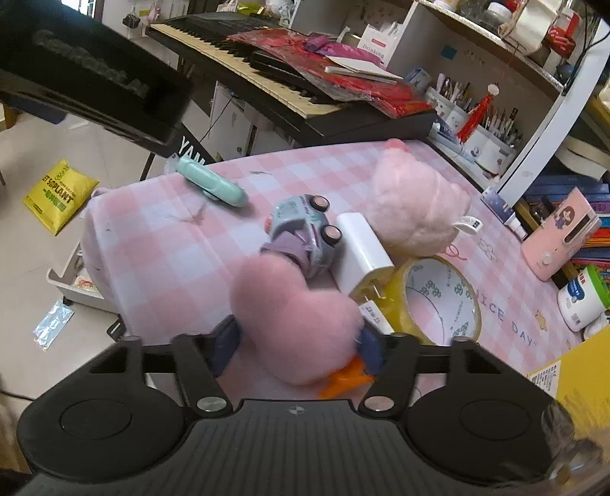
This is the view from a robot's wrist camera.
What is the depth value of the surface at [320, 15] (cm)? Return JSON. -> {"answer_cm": 73.0}
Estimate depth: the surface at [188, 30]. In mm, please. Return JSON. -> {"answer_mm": 617}
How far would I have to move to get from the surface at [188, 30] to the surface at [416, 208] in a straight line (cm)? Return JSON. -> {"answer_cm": 87.1}
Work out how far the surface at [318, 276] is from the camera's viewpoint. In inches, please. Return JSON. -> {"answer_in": 8.5}
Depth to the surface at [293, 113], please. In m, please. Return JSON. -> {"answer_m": 0.397}
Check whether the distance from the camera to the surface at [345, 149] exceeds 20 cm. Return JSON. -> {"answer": true}
